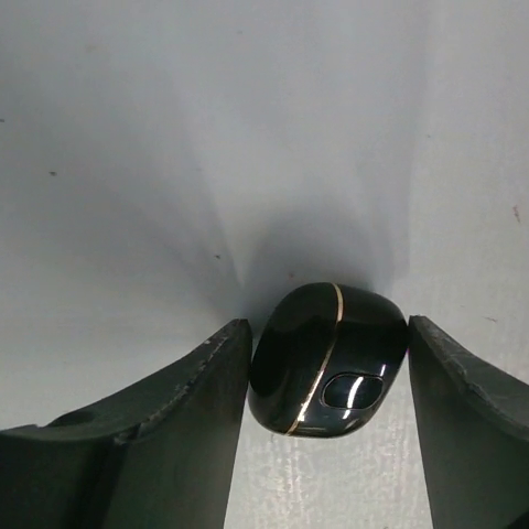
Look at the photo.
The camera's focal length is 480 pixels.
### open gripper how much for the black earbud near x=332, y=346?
41 mm

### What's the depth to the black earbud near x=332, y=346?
131 mm

